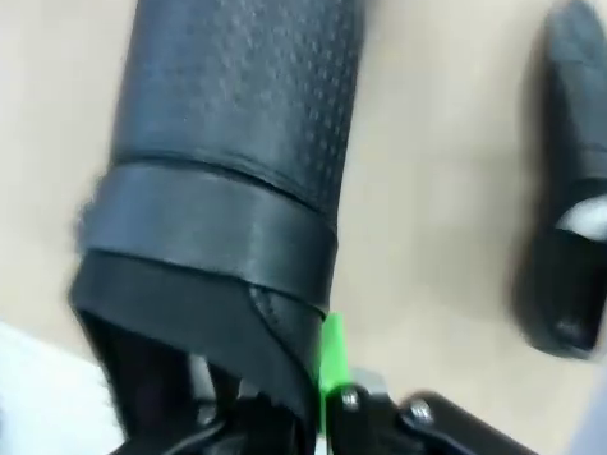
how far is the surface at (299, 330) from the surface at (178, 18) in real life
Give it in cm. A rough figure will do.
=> 8 cm
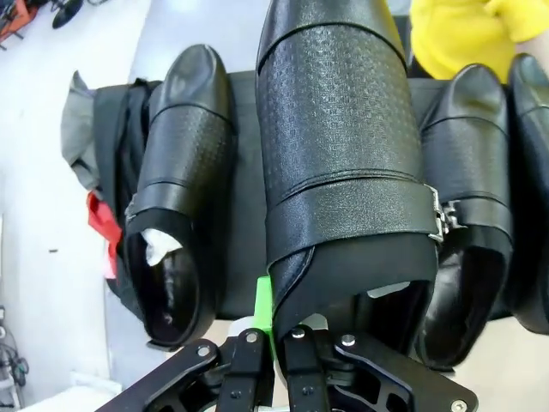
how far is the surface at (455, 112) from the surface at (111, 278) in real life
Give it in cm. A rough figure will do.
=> 98 cm
